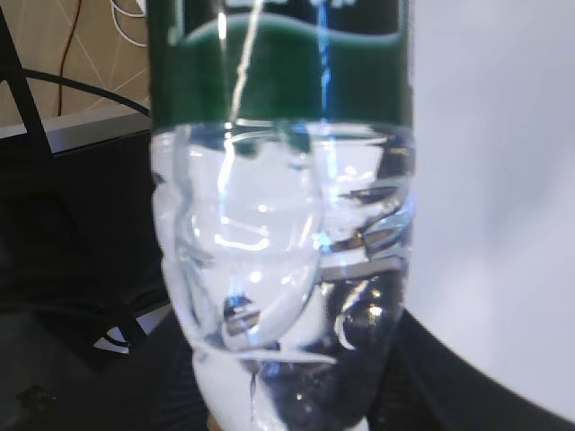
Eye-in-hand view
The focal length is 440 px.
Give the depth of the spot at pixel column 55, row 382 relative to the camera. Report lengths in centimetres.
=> Maybe 40.2cm.
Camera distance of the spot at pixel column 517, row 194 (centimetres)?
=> Estimated at 28.4cm.
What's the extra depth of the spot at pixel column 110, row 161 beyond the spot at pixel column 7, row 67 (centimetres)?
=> Close to 18.9cm.
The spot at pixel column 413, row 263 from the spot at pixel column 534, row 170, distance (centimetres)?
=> Estimated: 9.6cm.
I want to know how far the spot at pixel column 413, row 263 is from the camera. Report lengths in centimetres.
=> Around 29.9cm.
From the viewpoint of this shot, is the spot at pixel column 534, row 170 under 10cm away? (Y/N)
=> N.
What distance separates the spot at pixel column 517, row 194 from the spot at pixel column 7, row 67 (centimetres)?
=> Best guess: 45.9cm.
